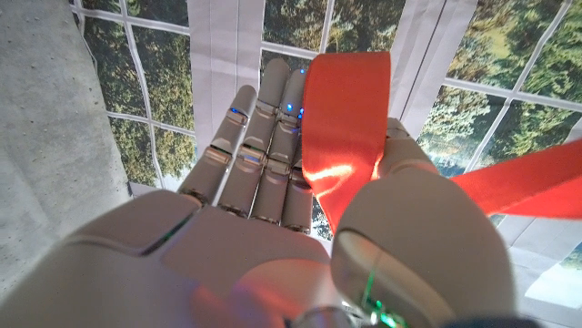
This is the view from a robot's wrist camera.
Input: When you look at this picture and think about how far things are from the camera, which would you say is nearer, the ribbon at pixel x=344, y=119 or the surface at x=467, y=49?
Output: The ribbon at pixel x=344, y=119
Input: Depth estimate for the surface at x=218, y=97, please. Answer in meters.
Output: 0.446 meters
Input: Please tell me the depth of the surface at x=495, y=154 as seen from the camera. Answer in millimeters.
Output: 387 millimeters
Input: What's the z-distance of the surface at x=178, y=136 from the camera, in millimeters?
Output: 507 millimeters
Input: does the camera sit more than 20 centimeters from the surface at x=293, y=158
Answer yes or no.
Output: No
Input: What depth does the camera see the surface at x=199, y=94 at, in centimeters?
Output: 45.0 centimeters
